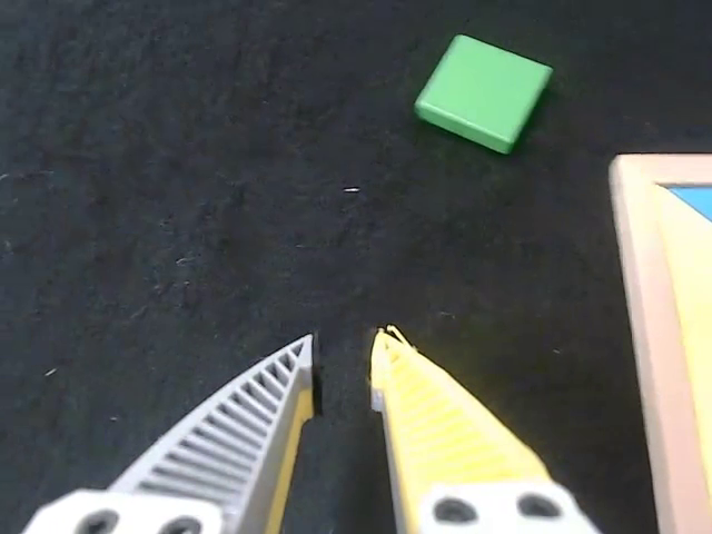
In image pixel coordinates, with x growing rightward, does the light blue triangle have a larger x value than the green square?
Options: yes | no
yes
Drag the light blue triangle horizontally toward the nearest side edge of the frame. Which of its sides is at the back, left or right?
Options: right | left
left
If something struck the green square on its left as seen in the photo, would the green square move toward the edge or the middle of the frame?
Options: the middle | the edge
the edge
